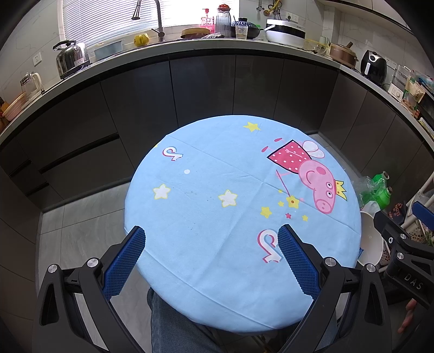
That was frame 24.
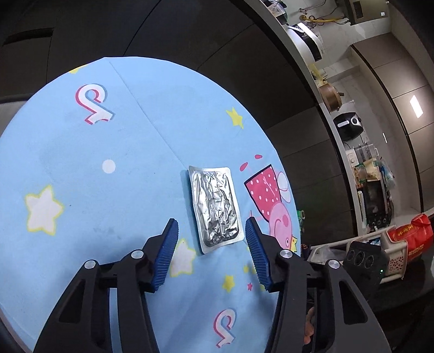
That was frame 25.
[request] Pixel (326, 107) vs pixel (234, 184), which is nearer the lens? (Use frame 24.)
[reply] Pixel (234, 184)
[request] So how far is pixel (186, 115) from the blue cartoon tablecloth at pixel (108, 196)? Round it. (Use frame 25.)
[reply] 0.15 m
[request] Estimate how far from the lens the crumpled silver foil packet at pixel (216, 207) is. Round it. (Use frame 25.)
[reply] 0.19 m
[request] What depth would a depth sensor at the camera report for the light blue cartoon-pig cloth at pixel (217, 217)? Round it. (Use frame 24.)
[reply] 0.30 m
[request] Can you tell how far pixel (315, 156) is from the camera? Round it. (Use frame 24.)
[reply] 0.40 m
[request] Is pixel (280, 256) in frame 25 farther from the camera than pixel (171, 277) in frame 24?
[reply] No
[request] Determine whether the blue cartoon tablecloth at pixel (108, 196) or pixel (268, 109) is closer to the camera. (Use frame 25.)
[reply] The blue cartoon tablecloth at pixel (108, 196)
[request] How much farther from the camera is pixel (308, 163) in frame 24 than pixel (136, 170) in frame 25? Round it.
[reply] 0.23 m
